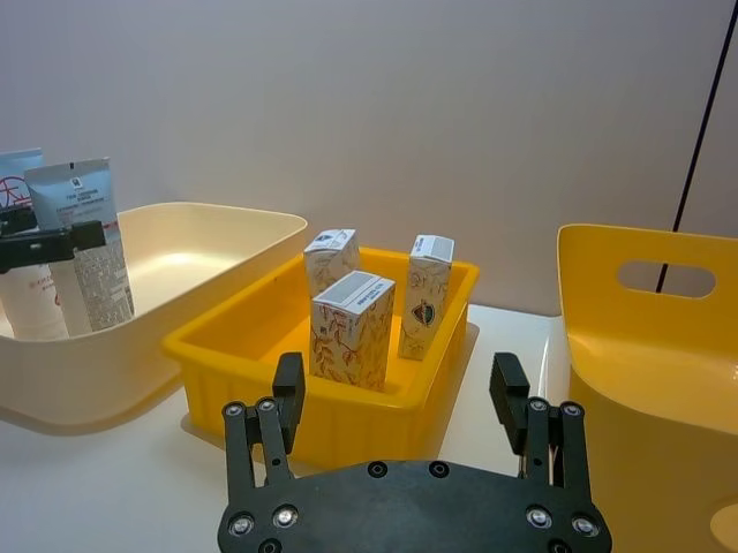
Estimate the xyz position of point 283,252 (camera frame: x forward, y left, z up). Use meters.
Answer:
(0.489, 0.095, 0.026)

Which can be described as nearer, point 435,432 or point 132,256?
point 435,432

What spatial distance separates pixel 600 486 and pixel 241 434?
16.3cm

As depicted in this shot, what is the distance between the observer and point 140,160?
2.117 feet

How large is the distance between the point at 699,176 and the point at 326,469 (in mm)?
414

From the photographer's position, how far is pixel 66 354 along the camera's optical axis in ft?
0.95

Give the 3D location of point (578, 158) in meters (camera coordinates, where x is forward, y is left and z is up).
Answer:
(0.443, -0.204, 0.117)

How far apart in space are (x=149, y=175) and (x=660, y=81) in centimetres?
62.9

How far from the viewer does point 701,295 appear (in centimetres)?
44.5

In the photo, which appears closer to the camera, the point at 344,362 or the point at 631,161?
the point at 344,362

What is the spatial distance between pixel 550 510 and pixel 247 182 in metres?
0.56

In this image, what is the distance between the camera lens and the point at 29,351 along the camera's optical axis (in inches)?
11.28

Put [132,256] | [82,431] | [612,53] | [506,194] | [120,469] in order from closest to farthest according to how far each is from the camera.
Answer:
[120,469] < [82,431] < [612,53] < [506,194] < [132,256]

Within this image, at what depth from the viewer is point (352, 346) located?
0.29 m

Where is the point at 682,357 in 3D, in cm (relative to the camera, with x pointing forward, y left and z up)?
(42.1, -29.2, -7.6)

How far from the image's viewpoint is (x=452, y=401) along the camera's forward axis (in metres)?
0.36

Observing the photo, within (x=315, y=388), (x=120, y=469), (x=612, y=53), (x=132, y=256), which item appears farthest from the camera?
(x=132, y=256)

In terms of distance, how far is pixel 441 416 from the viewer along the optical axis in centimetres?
34.8

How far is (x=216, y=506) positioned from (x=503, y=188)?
0.39m

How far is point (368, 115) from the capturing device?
503 millimetres

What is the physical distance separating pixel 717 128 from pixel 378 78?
321 millimetres

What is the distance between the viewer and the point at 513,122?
453mm

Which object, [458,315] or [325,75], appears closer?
[458,315]
